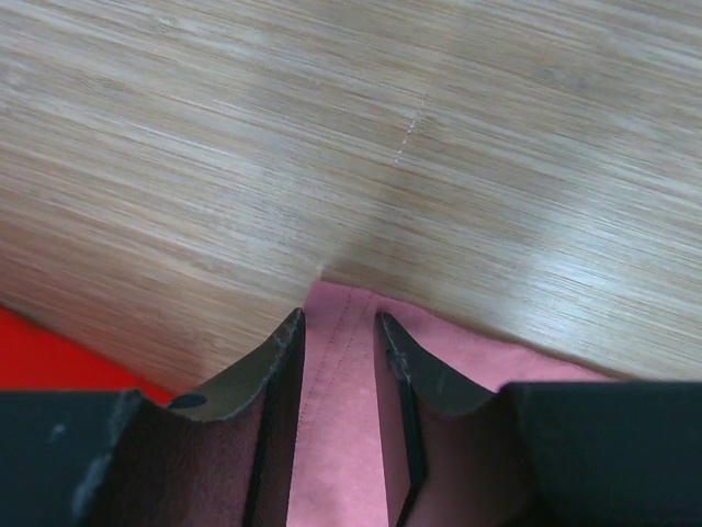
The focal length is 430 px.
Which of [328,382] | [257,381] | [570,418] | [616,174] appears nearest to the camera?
[570,418]

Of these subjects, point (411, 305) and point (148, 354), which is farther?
point (148, 354)

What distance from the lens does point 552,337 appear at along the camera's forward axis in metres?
0.144

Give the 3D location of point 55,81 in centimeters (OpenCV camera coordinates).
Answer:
(-9.8, -6.1, 14.1)

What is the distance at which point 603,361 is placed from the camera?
0.474ft

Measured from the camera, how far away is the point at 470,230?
5.32 inches

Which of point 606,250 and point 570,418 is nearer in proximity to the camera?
point 570,418

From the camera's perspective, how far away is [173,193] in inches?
5.88

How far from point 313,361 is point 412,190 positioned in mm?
76

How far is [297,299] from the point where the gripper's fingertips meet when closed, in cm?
1.9

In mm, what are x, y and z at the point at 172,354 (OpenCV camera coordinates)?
(-75, 37, 178)

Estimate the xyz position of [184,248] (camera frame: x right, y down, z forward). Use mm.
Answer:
(-61, -6, 157)

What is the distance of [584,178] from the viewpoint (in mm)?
123

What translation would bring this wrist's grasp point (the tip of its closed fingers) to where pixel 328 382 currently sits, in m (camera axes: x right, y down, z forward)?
(-0.006, 0.027, 0.019)

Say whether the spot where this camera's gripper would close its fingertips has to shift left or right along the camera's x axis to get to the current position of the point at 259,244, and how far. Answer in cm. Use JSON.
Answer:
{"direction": "left", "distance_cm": 2.9}

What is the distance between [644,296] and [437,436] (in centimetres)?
11.9

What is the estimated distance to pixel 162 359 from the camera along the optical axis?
0.181 metres

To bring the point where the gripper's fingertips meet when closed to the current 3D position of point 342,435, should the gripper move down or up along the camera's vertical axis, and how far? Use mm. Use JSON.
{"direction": "down", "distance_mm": 52}

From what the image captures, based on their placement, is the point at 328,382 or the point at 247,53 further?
the point at 328,382

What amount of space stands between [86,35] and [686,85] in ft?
0.568

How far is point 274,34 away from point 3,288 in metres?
0.158

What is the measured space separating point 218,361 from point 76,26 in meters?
0.125

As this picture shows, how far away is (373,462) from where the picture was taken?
0.596ft

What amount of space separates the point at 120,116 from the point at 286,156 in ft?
0.192

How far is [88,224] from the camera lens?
0.161m

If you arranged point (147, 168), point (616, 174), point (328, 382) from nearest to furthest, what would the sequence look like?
point (616, 174)
point (147, 168)
point (328, 382)

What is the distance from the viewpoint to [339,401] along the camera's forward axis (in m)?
0.171
